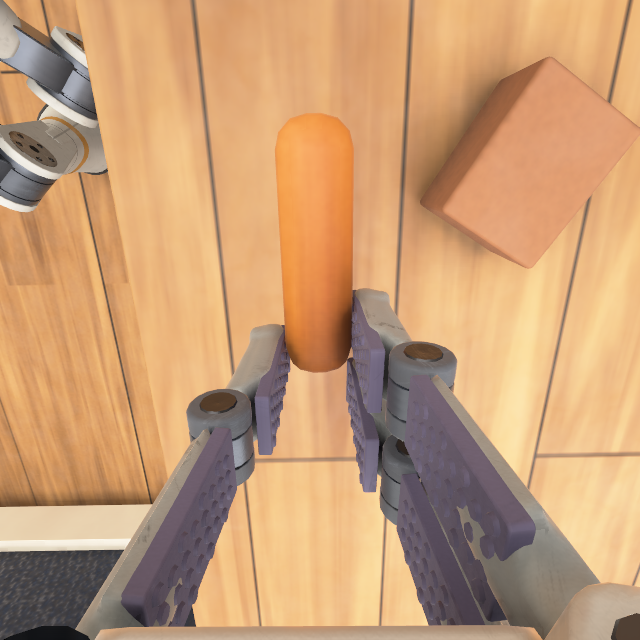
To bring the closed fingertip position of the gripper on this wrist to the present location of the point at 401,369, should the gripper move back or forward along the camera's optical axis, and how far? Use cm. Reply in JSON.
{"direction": "back", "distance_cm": 4.4}

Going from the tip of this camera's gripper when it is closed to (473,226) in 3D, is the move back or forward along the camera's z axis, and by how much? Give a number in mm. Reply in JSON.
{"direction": "forward", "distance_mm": 79}

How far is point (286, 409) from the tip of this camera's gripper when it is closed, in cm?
19.1

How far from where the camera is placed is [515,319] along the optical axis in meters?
0.285

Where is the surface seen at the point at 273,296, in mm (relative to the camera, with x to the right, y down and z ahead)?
(-32, -16, 278)

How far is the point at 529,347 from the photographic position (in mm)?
293

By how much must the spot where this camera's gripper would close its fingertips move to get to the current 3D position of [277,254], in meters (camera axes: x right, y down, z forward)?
(-0.028, -0.061, 0.138)

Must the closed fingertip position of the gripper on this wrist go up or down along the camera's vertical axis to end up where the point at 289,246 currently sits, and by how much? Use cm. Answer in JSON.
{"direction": "up", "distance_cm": 3.8}

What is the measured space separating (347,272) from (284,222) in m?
0.023

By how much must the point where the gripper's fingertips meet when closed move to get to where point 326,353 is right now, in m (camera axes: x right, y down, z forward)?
(0.002, -0.006, -0.006)

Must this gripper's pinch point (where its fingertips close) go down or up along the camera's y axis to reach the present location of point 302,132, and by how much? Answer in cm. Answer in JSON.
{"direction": "up", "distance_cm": 6.5}

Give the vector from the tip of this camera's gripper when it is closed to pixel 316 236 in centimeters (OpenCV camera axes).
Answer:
(-0.1, -4.0, -1.9)

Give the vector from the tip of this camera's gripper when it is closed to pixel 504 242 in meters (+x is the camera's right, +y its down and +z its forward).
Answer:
(0.098, -0.058, 0.082)

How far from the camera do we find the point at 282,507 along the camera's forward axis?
1.134 ft

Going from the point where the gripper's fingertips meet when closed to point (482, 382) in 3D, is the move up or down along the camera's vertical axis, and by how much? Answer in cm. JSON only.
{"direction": "down", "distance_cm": 3.1}

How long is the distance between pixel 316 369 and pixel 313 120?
2.83 inches

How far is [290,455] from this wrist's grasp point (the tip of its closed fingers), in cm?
22.0

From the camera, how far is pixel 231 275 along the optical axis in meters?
0.273

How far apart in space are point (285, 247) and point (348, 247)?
1.8 centimetres

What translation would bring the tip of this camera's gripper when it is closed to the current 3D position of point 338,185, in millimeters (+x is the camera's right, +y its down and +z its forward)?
(5, -53, -23)
